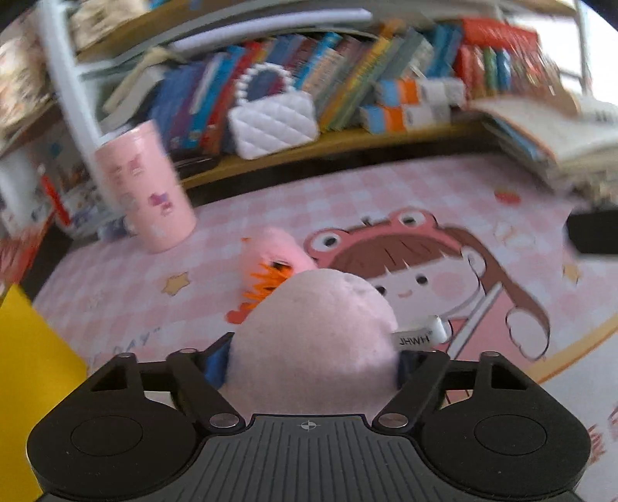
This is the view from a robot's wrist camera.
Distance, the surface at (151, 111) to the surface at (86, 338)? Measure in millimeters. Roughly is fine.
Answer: Around 390 mm, point to point.
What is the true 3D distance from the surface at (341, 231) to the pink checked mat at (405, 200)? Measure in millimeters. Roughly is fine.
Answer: ~92 mm
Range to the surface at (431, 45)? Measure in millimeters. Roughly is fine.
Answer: Close to 362 mm.
